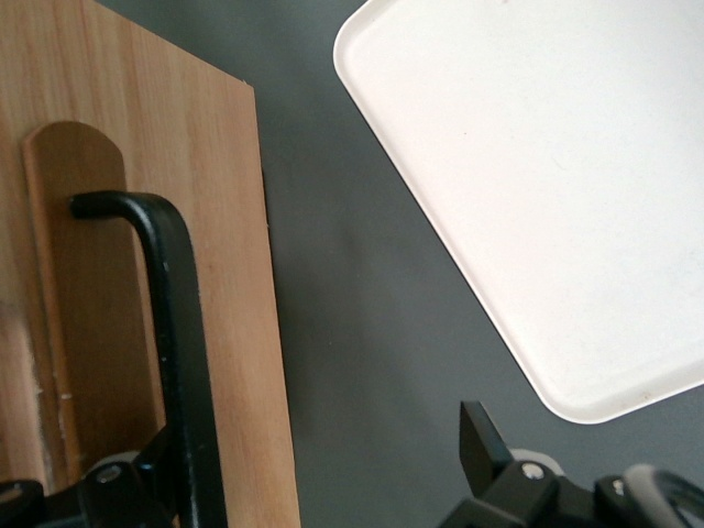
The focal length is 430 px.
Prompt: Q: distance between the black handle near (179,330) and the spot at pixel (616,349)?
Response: Roughly 12.7 in.

